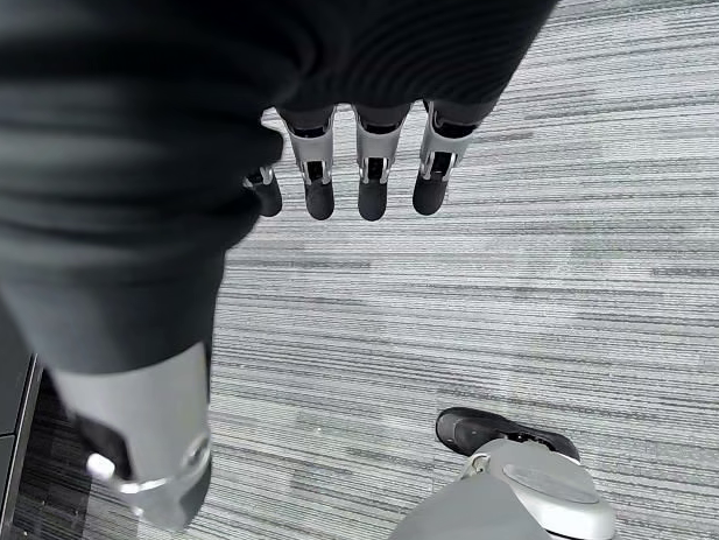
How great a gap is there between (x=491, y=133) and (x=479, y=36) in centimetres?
61.9

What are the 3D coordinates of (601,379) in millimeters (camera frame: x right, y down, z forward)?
(330, 150, 516)

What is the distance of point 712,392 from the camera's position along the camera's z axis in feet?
1.573

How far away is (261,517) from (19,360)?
0.440 meters

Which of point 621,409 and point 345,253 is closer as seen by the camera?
point 621,409

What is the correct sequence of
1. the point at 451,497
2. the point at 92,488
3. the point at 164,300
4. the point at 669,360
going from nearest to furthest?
the point at 164,300, the point at 451,497, the point at 669,360, the point at 92,488

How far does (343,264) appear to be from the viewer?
659 mm

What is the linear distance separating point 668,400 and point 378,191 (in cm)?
54.4

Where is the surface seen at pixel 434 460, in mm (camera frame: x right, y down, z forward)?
(111, 287, 552)

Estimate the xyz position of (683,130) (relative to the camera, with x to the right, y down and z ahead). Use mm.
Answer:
(459, -198, 551)

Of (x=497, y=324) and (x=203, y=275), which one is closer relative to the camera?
(x=203, y=275)

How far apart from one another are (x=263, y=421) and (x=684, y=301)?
2.155 ft

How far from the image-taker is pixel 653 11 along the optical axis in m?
0.595

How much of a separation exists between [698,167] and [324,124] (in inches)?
25.12

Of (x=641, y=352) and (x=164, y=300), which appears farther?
(x=641, y=352)

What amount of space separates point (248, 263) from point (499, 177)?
18.72 inches

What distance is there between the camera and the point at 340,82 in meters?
0.077

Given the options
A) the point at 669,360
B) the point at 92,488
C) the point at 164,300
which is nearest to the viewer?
the point at 164,300

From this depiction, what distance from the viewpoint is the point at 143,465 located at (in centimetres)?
6.8

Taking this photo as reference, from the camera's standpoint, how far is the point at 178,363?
6.5 centimetres

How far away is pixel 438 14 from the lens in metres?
0.063

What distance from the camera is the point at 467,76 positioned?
0.266 ft

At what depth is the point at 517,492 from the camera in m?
0.244
